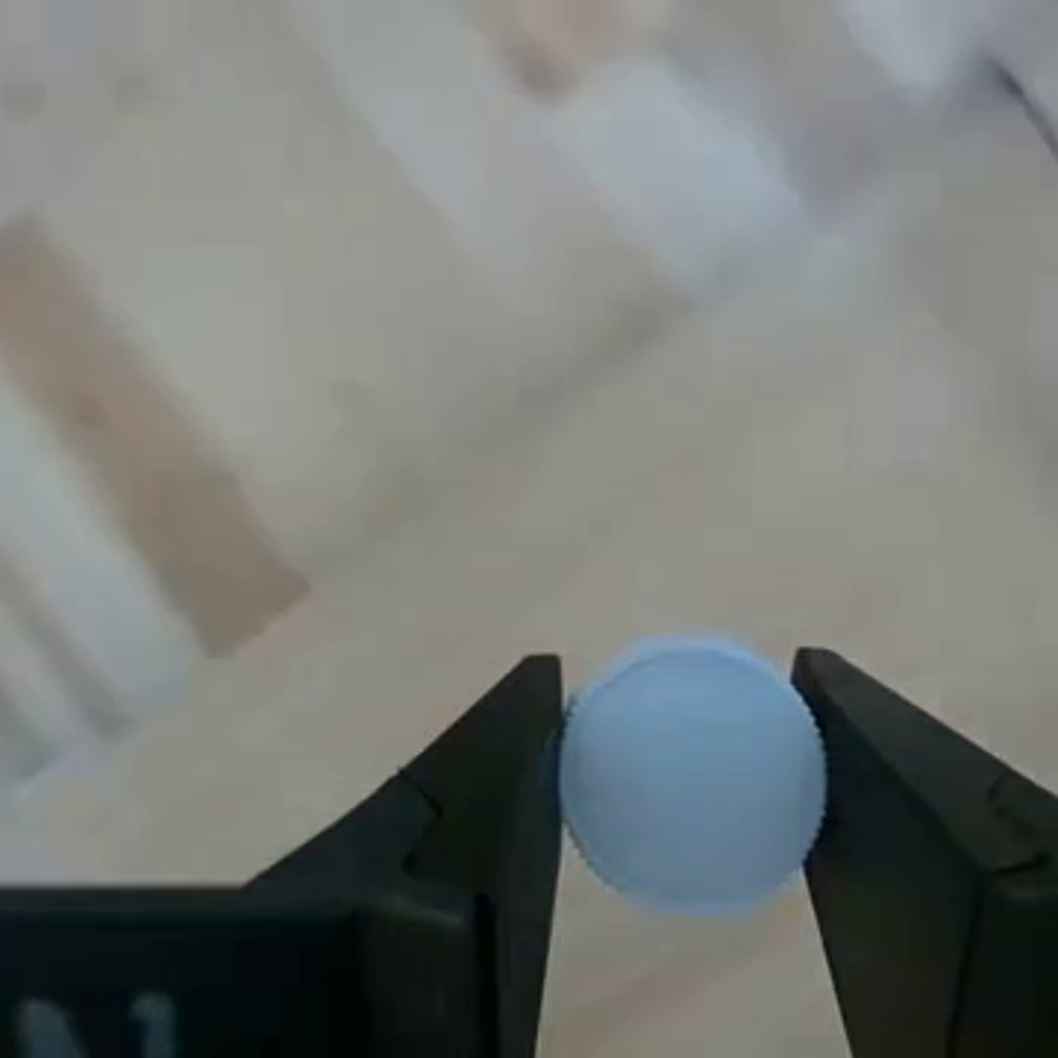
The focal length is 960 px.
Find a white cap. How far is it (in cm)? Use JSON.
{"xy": [692, 753], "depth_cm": 9.5}
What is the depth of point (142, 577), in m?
0.292
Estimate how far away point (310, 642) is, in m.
0.243
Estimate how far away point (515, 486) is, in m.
0.234
